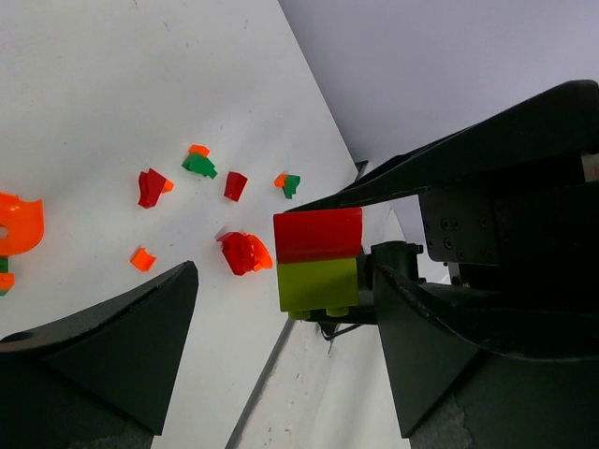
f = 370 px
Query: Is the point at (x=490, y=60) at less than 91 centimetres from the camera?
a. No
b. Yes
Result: b
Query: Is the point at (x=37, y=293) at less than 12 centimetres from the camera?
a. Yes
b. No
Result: b
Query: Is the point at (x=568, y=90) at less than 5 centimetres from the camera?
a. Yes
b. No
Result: b
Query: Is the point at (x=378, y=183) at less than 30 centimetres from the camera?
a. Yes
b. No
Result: a
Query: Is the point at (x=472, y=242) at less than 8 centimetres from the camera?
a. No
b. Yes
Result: a
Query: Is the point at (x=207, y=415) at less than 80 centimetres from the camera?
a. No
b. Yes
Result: b
